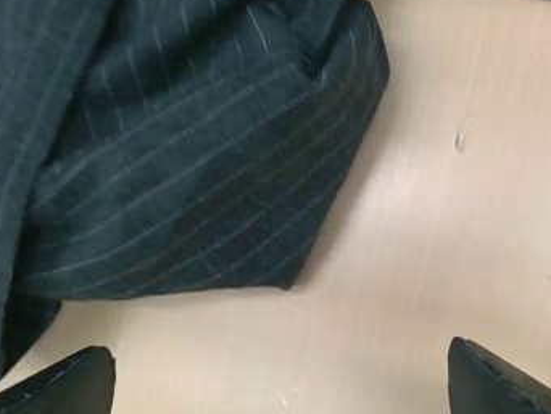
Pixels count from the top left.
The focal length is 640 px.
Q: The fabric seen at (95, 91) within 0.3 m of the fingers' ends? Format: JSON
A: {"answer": true}
